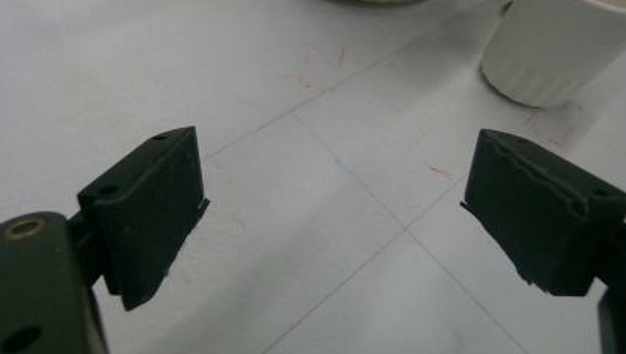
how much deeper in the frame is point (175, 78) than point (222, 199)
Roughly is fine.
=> 38 mm
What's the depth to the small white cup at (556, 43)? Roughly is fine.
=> 171 mm
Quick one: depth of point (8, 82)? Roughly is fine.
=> 186 mm
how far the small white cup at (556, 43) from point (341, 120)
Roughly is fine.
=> 119 mm
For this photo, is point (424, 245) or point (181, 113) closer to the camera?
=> Point (424, 245)
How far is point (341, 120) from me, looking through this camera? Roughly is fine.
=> 194 mm
